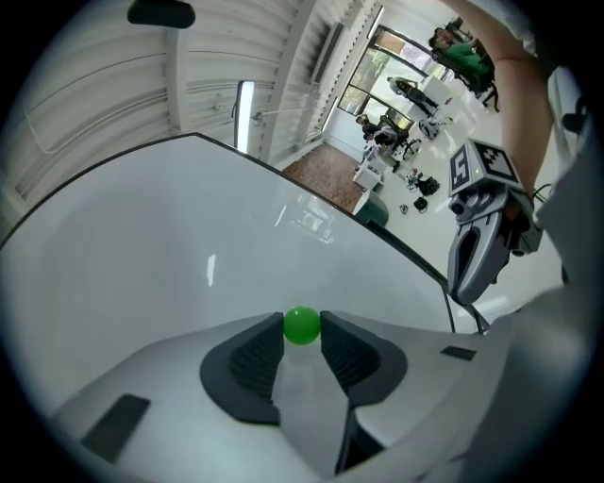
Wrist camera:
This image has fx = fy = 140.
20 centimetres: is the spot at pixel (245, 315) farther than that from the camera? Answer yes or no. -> No
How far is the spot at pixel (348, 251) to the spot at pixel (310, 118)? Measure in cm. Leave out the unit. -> 521.7
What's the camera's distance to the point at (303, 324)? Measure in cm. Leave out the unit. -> 10.0
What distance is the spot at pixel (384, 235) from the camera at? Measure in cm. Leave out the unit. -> 35.9
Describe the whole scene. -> A gripper holds a small round green object between its dark jaws, above a glossy white surface. On the right, an arm is near another gripper with black and white square markers on it. In the background is a bright room with a white ribbed ceiling, large windows and several people around desks and chairs.
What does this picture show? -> A fisheye view from a gripper holding a small green round item over a white surface, with a second gripper and people in a workspace beyond.
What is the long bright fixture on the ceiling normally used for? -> Lighting the room
